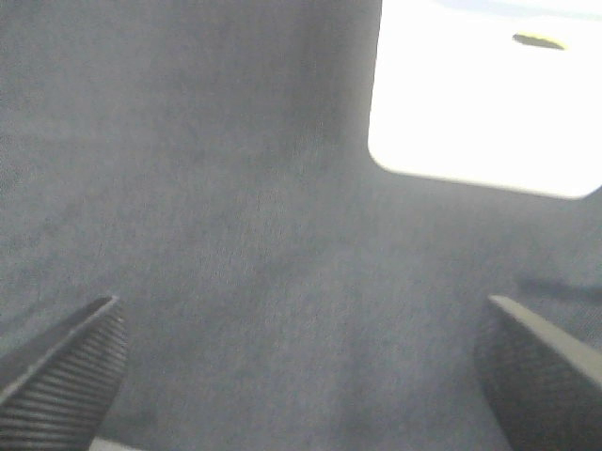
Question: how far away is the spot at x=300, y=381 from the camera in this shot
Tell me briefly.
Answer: Looks like 35.8 centimeters.

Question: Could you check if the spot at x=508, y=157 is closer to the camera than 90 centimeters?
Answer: yes

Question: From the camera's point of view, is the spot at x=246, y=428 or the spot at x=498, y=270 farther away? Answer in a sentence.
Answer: The spot at x=498, y=270 is further away.

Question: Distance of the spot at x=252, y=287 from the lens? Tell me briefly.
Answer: 39.3 centimeters from the camera.

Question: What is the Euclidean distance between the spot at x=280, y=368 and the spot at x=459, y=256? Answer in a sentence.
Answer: The distance is about 17.6 centimeters.

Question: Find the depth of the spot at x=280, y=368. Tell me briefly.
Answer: 36.3 centimeters, roughly.

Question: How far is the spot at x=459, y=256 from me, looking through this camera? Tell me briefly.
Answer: Maybe 40.2 centimeters.

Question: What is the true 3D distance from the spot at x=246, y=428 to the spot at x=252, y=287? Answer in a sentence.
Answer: That's roughly 10.6 centimeters.

